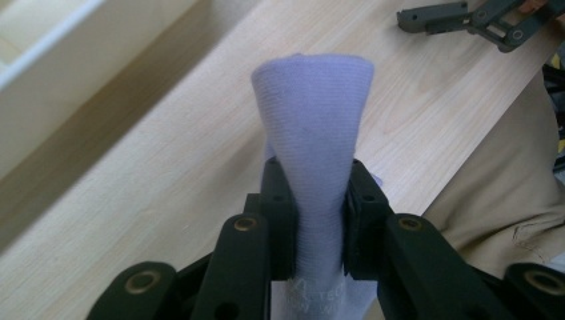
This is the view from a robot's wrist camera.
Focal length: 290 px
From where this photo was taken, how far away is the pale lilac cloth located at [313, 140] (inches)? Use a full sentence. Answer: The camera is separated from the pale lilac cloth located at [313, 140] by 3.1 in.
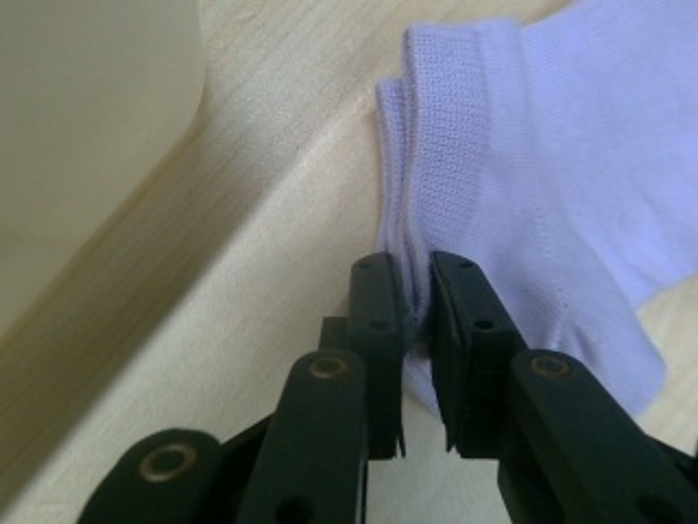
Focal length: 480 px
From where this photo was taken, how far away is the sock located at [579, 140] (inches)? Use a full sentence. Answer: The camera is separated from the sock located at [579, 140] by 4.4 in.
